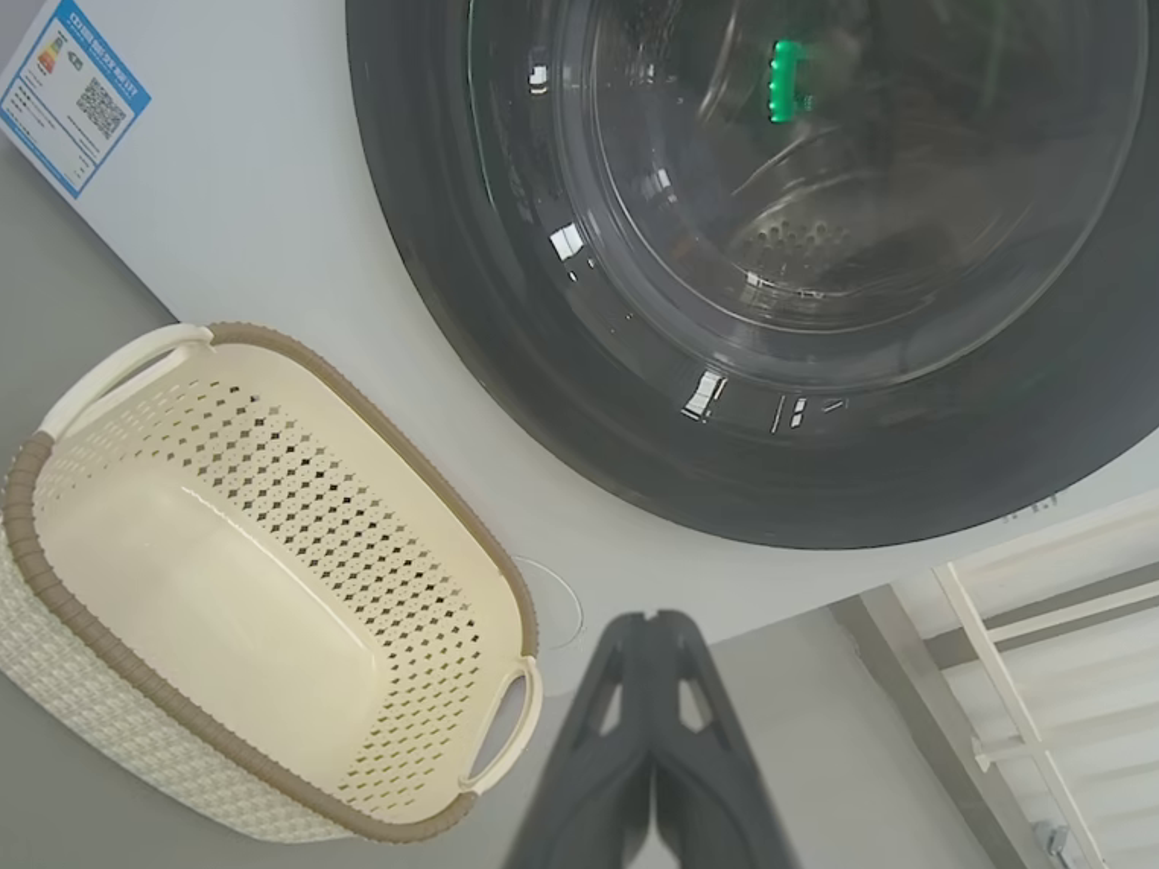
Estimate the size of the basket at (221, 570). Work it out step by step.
True span: about 28.1 cm
Opposite edges: (52, 408), (469, 809)
Apparent span = sqrt((469 - 52)^2 + (809 - 408)^2) = 579 px
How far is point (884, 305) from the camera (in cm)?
43.6
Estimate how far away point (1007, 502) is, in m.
0.428
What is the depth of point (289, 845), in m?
0.452
